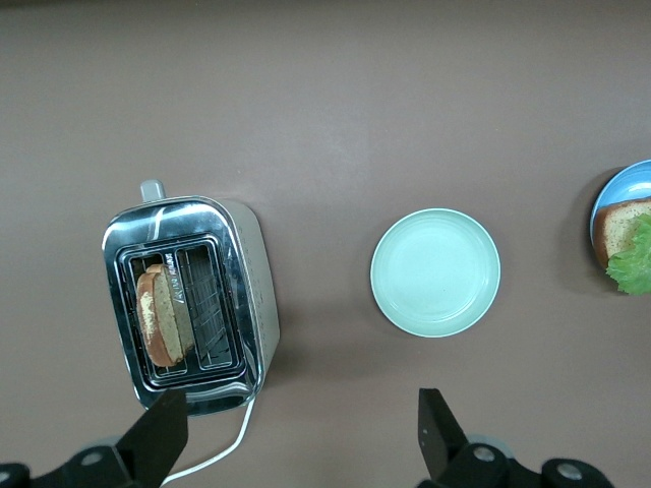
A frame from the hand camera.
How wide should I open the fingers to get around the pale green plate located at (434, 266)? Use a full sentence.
The span of the pale green plate located at (434, 266) from edge to edge is 0.198 m.
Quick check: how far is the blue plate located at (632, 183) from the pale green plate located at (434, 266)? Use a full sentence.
The 3D distance between the blue plate located at (632, 183) and the pale green plate located at (434, 266) comes to 0.328 m.
